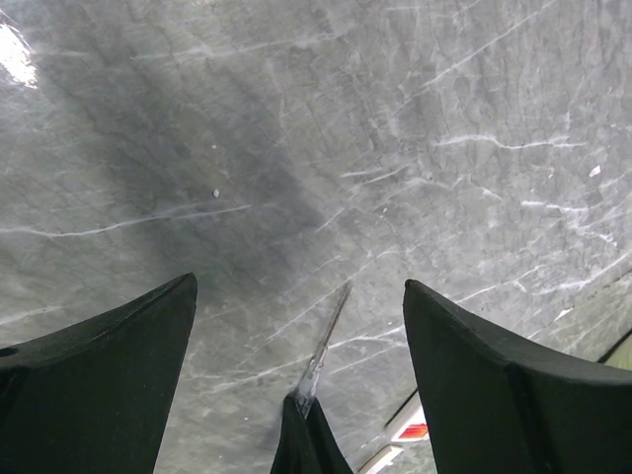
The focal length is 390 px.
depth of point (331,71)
6.6in
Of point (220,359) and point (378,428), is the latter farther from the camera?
yes
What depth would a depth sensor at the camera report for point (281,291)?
8.9in
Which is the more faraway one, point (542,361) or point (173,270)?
point (173,270)
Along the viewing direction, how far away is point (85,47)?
5.1in
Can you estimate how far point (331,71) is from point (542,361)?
5.5in
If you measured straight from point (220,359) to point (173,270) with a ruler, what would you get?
3.0in
